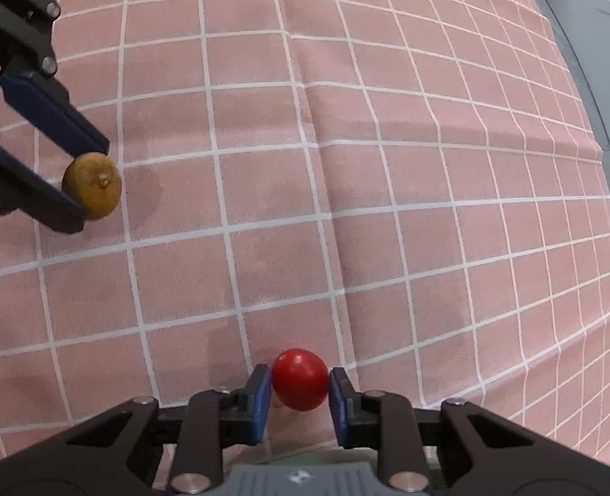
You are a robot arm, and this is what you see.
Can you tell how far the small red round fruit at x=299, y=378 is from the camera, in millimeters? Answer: 144 millimeters
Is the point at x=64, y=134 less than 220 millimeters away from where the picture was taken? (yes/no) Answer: yes
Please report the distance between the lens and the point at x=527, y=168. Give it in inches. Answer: 9.9 inches
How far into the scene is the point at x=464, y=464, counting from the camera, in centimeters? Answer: 6.2 centimeters
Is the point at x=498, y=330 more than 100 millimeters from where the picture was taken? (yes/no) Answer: yes
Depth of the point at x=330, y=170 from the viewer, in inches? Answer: 7.7 inches
